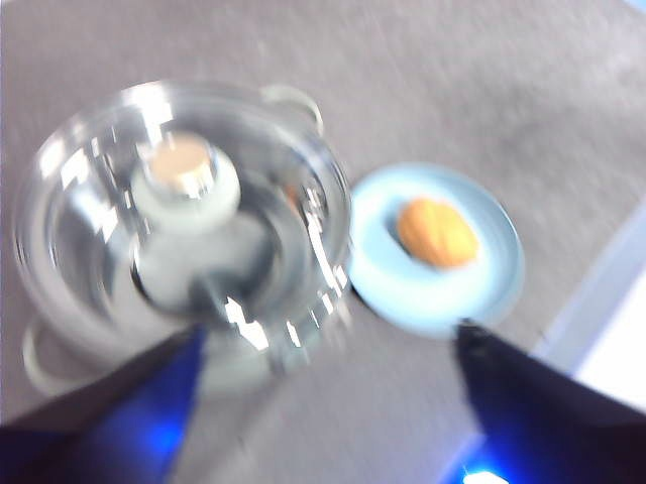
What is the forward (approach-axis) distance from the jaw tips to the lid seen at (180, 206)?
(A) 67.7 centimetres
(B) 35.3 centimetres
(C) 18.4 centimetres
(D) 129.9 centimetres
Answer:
C
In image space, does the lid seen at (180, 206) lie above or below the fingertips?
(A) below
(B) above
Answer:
B
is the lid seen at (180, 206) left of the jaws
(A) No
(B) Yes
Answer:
B
